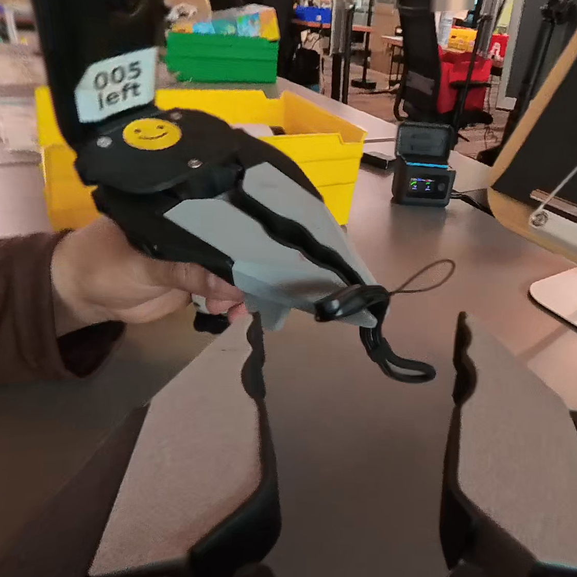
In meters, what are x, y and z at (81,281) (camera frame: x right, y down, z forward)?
(-0.117, 0.000, 0.273)

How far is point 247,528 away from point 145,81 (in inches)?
8.69

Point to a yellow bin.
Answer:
(294,146)

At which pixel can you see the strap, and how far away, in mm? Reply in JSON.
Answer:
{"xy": [395, 367], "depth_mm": 214}

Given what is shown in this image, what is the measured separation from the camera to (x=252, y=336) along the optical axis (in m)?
0.121

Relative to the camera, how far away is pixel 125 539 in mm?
64

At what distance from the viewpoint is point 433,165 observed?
0.539m

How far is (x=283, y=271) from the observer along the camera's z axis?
0.181 metres

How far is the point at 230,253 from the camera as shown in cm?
18.5

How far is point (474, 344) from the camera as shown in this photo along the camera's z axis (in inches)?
4.13

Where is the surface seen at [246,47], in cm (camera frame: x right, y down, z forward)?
(-8.5, -60.3, 121.9)

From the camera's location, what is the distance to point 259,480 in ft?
0.234

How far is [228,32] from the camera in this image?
1217mm

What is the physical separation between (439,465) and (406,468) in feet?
0.066
